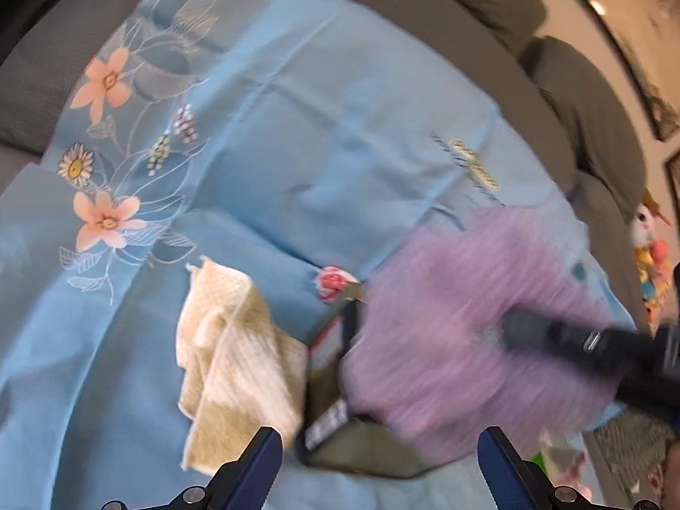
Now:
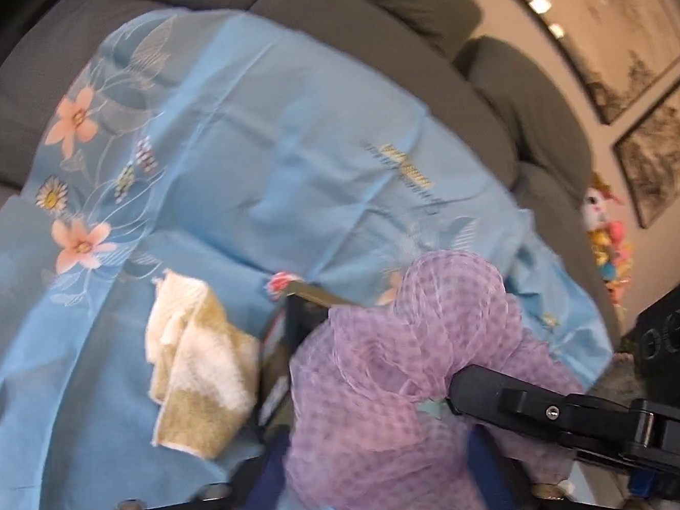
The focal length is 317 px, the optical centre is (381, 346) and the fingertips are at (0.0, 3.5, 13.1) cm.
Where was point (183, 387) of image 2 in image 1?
[218, 401]
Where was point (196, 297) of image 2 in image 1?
[237, 291]
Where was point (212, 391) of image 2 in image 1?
[253, 407]
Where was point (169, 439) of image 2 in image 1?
[201, 462]
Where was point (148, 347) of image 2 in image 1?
[179, 347]
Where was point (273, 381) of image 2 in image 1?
[327, 402]
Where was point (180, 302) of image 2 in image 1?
[218, 296]
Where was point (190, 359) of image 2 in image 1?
[228, 367]
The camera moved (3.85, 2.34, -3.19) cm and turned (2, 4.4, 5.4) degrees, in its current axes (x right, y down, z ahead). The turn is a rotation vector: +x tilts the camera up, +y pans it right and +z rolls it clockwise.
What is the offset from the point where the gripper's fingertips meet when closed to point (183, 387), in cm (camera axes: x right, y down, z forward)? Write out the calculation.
Match in image 1: (218, 401)
Lens distortion: large, but it mostly cancels out here
Corrected for the turn = (218, 401) rotated by (-2, -4.4, -5.4) degrees = (191, 432)
Parallax in y = 432 - 387 = 45 px
Pixels from centre = 432 - 346 = 86 px
Depth = (focal length * move down - pixels from centre * move ahead) / parallax = (317 * 2.34 - 86 * (-3.19)) / 45 = (741.78 - (-274.34)) / 45 = 1016.12 / 45 = 22.6 cm
Right of the camera ≈ -16.6 cm
Down from the camera ≈ 3.5 cm
From the fingertips = (right, down, depth) - fingertips = (-16.6, 3.5, 22.6) - (0.0, 3.5, 13.1) = (-16.6, 0.0, 9.5) cm
Is that point where the fingertips would close? no
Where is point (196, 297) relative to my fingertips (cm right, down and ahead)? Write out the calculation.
Match in image 1: (237, 291)
Lens distortion: too large to triangulate
Depth by eye ≈ 27.5 cm
Right of the camera ≈ -18.5 cm
Down from the camera ≈ -4.9 cm
From the fingertips = (right, down, depth) - fingertips = (-18.5, -4.9, 27.5) - (0.0, 3.5, 13.1) = (-18.5, -8.4, 14.4) cm
Is that point where the fingertips would close? no
